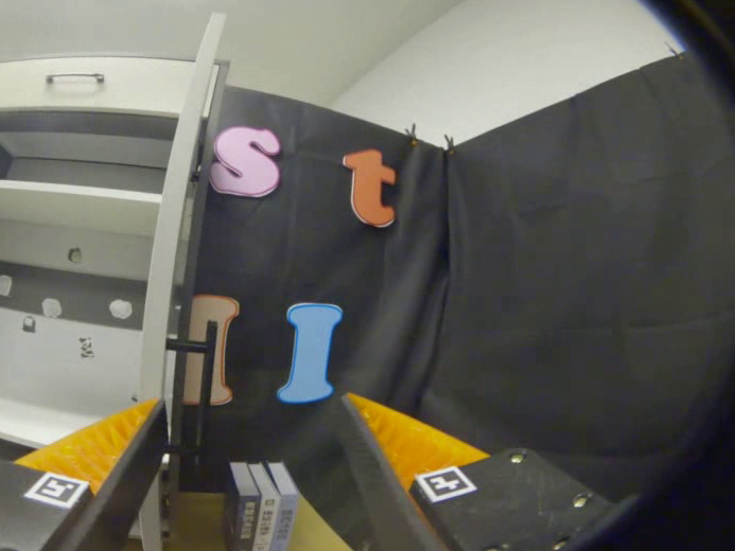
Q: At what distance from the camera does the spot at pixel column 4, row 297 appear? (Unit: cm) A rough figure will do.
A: 42 centimeters
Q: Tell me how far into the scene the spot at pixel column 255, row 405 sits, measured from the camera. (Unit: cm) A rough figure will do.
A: 79 centimeters
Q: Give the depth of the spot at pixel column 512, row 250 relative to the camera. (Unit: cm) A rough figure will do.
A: 89 centimeters
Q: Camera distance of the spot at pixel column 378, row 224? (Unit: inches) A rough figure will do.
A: 39 inches
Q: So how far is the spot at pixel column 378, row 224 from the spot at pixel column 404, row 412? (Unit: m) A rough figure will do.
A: 0.64 meters
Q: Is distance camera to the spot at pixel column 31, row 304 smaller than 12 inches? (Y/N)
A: N
